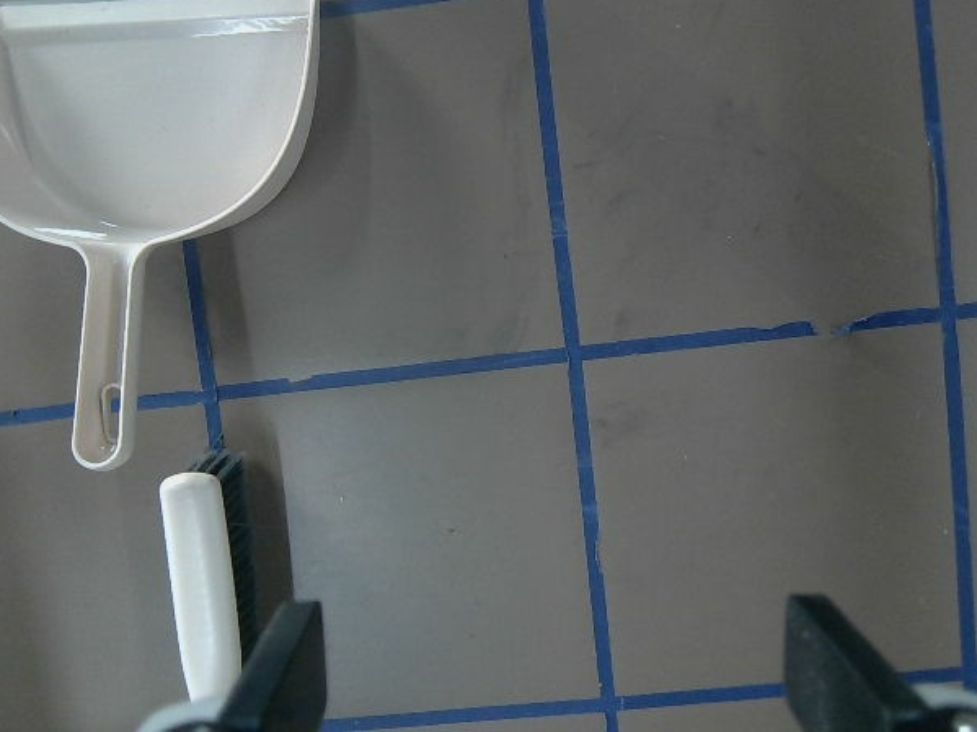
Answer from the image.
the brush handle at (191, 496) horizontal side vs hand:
left
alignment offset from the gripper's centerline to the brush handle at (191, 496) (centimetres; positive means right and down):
(-19.7, 6.4)
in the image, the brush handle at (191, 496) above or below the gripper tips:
above
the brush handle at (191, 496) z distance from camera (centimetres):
45.6
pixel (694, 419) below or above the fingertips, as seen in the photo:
above
